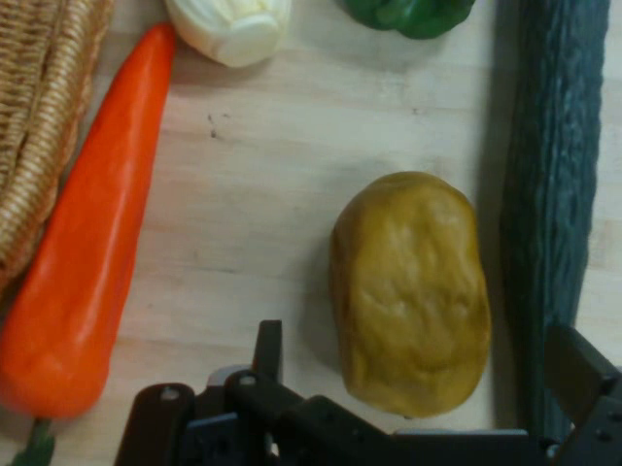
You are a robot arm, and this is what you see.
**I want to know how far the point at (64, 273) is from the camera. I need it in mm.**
Maybe 226 millimeters.

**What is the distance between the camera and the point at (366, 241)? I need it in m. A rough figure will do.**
0.22 meters, roughly.

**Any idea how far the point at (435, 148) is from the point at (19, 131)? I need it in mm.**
Approximately 184 millimeters.

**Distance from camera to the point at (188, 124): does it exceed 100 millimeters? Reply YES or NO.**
YES.

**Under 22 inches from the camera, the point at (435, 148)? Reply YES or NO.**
YES.

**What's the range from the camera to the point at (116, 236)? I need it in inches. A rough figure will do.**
Approximately 9 inches.

